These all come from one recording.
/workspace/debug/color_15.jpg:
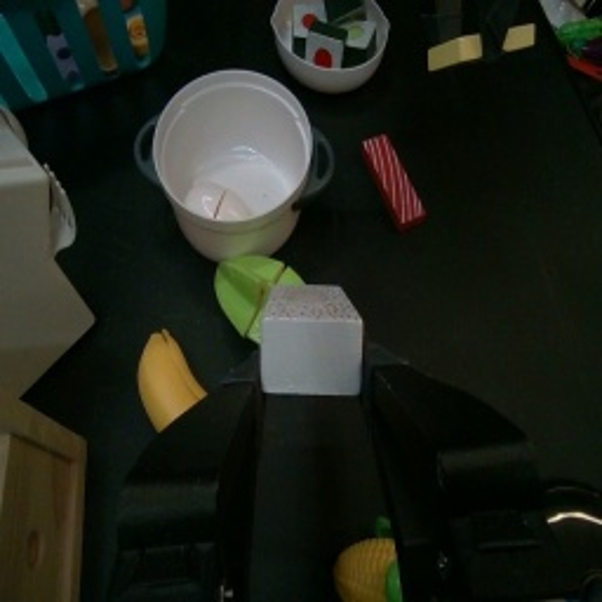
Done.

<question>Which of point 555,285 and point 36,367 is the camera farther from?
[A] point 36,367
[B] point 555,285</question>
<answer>[B] point 555,285</answer>
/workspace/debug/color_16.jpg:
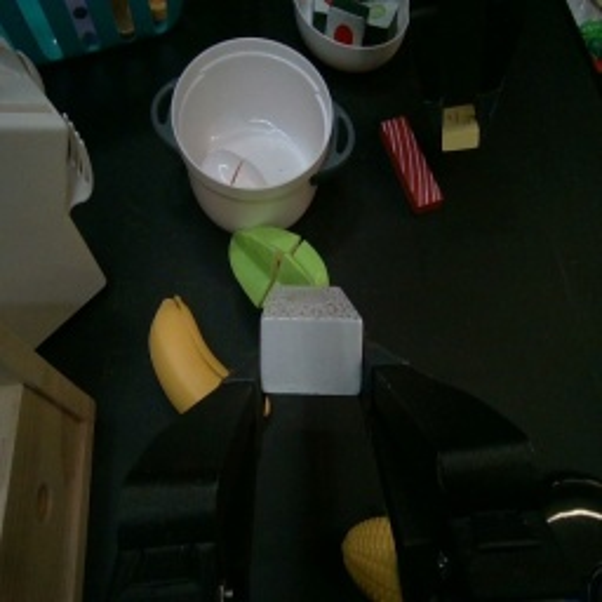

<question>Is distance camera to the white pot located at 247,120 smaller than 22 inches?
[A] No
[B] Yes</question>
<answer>[B] Yes</answer>
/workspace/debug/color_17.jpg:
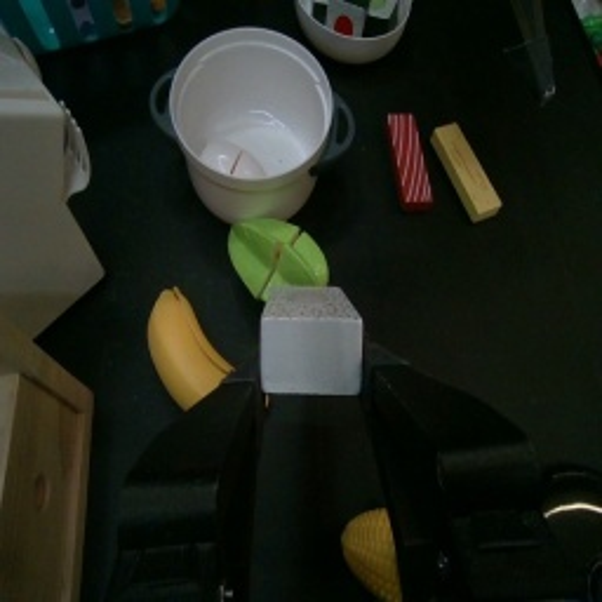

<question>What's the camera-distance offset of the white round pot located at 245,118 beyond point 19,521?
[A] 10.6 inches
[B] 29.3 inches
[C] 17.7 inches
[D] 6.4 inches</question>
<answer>[D] 6.4 inches</answer>
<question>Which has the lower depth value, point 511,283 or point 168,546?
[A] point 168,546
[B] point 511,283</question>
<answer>[A] point 168,546</answer>
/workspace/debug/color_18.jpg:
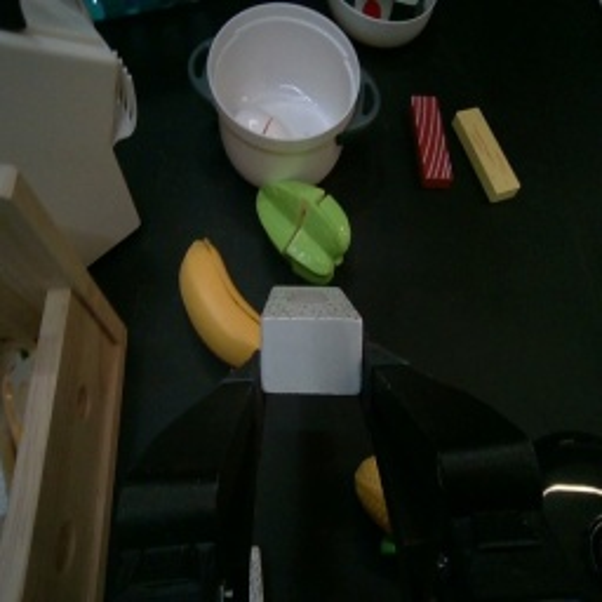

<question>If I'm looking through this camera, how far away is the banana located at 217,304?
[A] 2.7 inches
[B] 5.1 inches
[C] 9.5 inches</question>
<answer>[C] 9.5 inches</answer>
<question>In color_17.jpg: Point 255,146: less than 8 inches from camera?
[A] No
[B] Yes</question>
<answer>[A] No</answer>
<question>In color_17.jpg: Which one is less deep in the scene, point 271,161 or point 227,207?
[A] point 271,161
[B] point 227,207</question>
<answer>[B] point 227,207</answer>
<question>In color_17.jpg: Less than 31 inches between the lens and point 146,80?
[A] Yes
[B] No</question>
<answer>[A] Yes</answer>
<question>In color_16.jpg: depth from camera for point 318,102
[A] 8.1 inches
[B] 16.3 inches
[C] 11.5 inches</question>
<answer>[C] 11.5 inches</answer>
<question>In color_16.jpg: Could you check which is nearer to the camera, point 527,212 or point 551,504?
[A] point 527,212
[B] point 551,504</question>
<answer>[B] point 551,504</answer>
